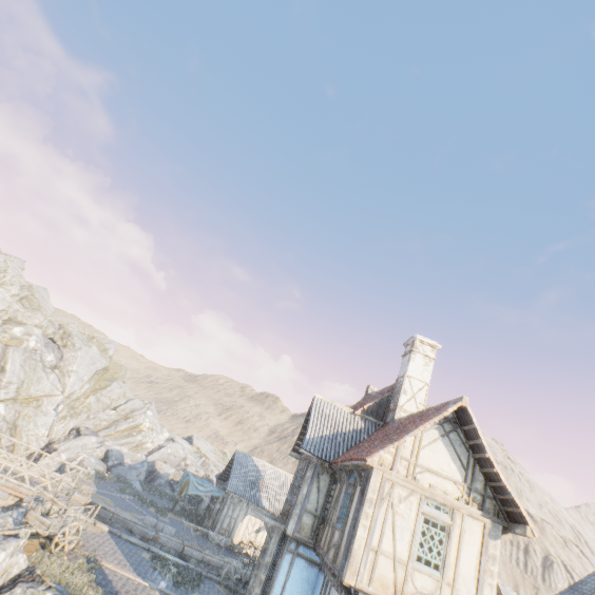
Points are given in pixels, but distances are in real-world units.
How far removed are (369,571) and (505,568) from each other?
7843 cm

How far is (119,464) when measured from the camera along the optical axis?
32419 millimetres

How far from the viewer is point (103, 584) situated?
1181 cm

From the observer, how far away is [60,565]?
37.2ft

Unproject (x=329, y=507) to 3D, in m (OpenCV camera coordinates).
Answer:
(1.23, 8.19, 12.87)

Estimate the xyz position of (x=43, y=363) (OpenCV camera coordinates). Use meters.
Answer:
(-26.92, 7.12, 34.65)

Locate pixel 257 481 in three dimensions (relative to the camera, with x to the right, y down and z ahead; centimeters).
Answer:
(-336, 1563, 2792)

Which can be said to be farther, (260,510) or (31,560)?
(260,510)

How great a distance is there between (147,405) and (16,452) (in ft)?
44.7

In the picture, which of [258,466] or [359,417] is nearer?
[359,417]

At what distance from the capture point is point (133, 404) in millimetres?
40497

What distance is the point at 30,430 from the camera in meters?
31.4

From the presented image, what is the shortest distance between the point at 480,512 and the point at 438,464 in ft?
5.47

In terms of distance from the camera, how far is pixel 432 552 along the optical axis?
9551 millimetres

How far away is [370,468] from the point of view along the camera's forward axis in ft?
34.7

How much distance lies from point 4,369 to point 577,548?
111 meters

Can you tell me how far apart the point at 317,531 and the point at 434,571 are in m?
5.18

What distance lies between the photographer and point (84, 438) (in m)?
33.2

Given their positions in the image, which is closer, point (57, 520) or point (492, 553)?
point (492, 553)

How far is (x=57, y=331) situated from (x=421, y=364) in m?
41.0

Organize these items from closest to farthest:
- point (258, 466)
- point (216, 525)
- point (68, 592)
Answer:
point (68, 592) → point (216, 525) → point (258, 466)

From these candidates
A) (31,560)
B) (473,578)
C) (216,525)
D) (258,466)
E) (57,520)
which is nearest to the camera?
(473,578)

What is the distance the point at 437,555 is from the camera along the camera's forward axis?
9530 mm
